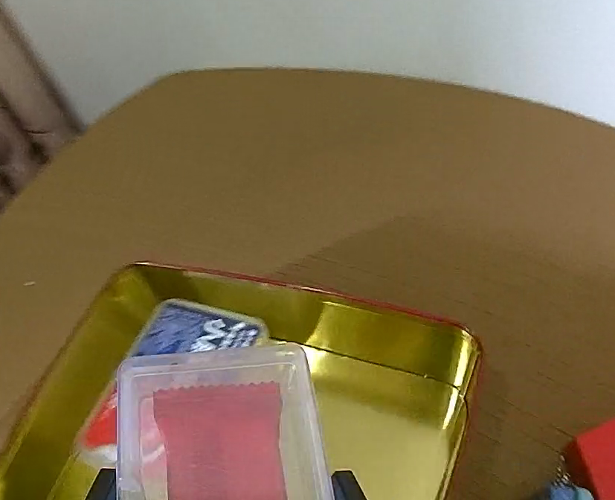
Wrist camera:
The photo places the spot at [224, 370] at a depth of 12.0 cm.
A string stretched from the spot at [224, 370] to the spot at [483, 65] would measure 36.9 cm.
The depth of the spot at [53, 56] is 66.9 cm.
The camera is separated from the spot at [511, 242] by 25.9 cm.
